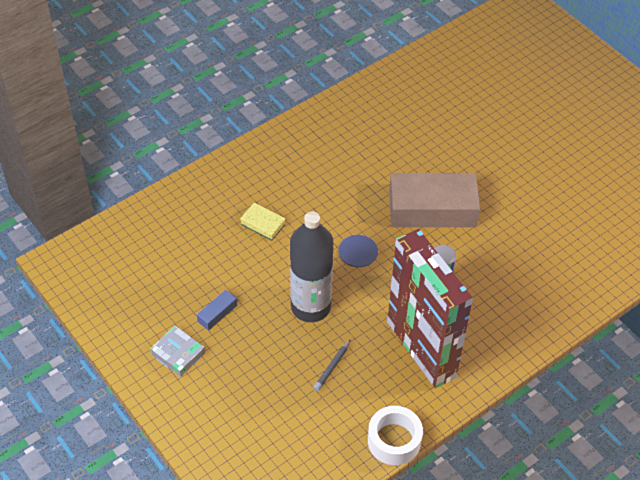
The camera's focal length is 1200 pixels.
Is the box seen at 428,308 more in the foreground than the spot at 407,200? yes
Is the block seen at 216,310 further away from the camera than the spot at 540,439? no
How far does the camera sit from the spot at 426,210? 2.69 m
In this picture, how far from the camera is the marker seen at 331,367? 2.50 m
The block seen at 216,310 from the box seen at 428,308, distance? 0.48 m
